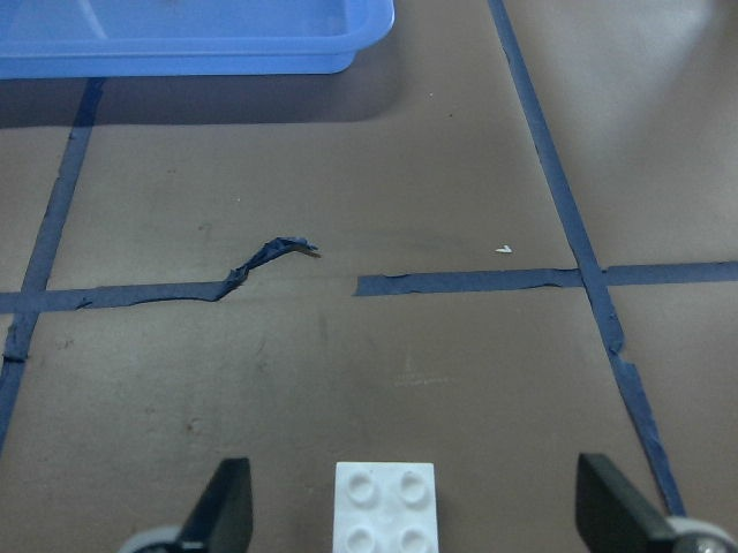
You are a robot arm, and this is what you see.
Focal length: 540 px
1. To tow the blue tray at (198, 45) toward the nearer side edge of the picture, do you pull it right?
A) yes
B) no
B
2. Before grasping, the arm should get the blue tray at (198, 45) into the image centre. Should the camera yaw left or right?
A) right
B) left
B
